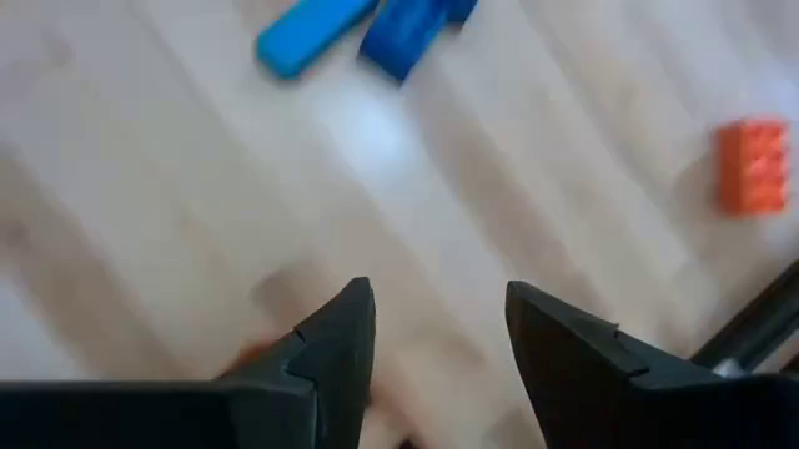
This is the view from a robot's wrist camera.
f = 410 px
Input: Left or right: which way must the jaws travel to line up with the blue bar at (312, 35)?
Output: Should be left.
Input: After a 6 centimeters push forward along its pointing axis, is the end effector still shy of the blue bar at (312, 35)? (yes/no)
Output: Yes.
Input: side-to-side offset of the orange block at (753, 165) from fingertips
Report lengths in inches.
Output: 8.6 inches right or so.
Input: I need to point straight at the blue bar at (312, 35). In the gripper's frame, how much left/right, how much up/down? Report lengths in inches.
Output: Go 2.4 inches left and 3.0 inches up.
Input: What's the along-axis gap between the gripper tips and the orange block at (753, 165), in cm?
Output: Still 16.8 centimeters.
